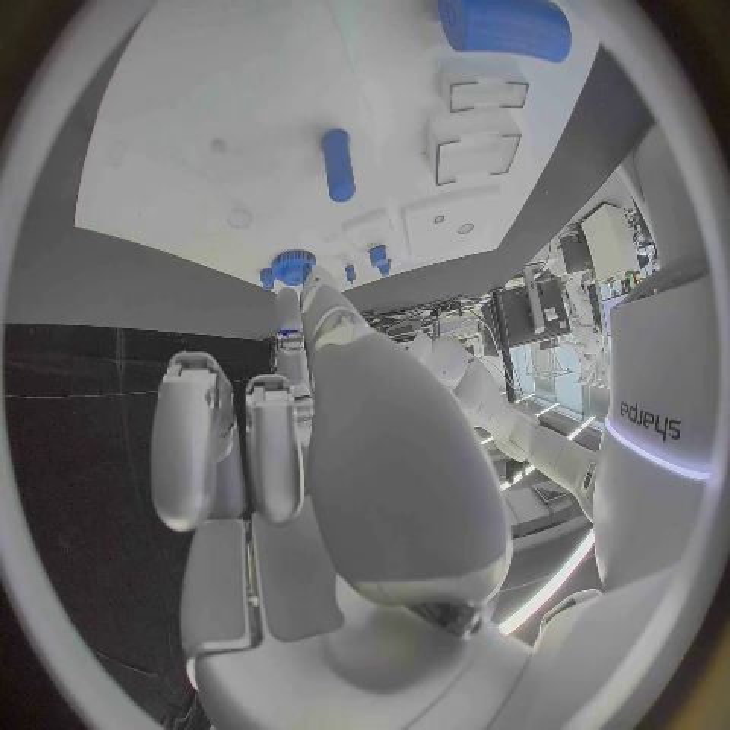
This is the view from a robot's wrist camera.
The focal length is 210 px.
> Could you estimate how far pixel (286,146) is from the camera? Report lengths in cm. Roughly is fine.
Maybe 10 cm.
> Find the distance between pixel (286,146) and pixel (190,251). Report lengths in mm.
approx 152 mm
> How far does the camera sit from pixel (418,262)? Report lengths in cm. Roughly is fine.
About 32 cm from the camera.
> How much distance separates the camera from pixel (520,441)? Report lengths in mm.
Maybe 419 mm.
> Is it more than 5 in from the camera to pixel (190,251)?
Yep.
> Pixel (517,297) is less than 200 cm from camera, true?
Yep.
